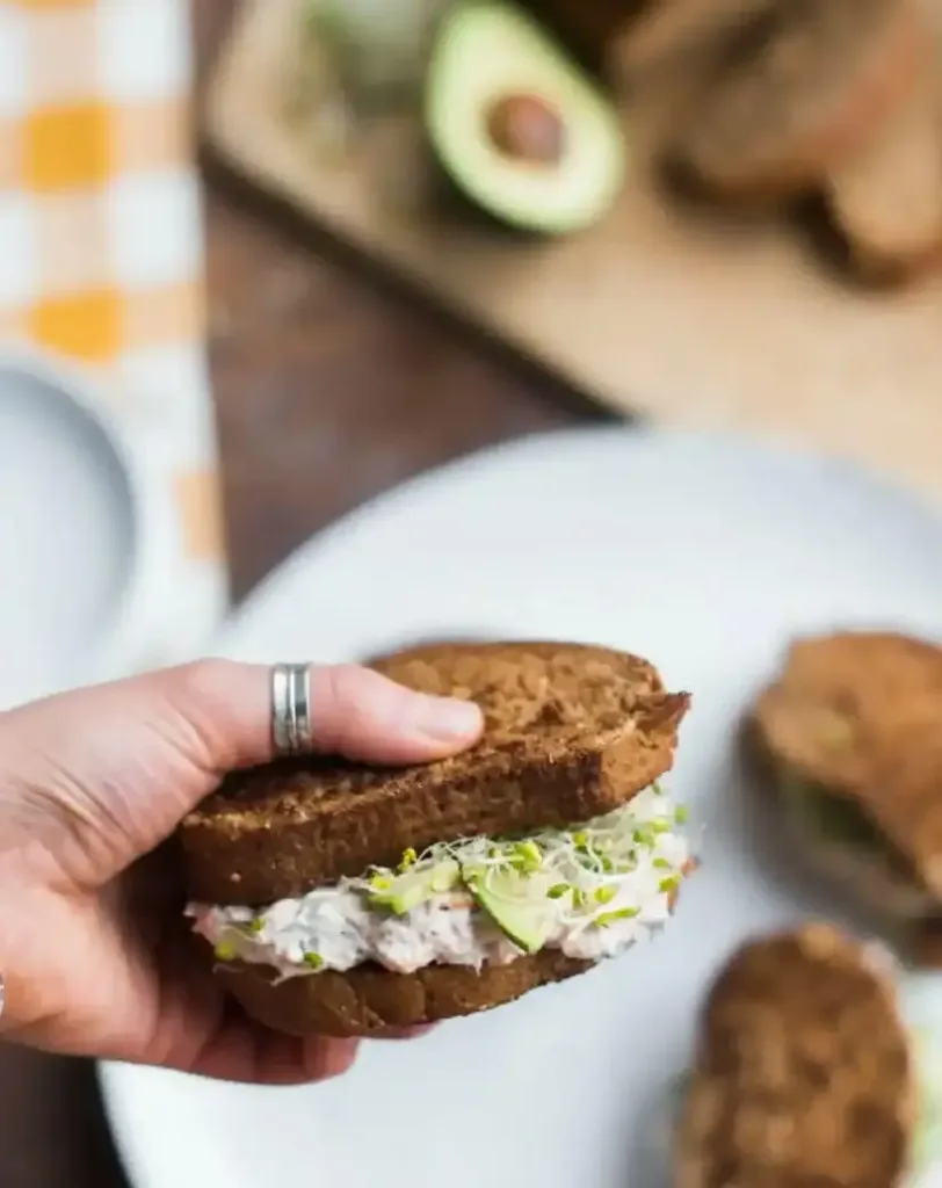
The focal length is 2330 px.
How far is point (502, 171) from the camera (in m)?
0.68
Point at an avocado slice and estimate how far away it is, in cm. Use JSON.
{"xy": [515, 904], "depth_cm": 48.1}
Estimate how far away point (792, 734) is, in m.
0.64
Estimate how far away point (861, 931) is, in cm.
63.9
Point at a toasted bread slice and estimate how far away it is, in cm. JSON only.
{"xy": [483, 789], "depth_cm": 49.0}
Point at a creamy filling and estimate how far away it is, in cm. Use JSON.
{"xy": [477, 899], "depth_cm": 48.2}
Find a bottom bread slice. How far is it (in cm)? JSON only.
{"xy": [386, 992], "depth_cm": 49.2}
